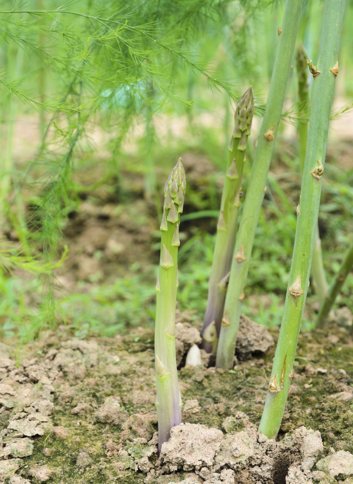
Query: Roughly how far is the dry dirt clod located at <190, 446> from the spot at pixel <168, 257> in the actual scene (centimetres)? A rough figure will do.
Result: approx 12 cm
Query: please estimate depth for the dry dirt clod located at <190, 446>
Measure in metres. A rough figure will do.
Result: That's 0.34 m.
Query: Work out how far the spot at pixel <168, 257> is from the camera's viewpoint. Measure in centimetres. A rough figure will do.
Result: It's about 34 cm away.
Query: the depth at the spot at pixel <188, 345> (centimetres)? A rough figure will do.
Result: Estimated at 44 cm.
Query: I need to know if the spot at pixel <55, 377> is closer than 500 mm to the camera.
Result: Yes
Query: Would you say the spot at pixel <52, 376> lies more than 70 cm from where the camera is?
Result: No
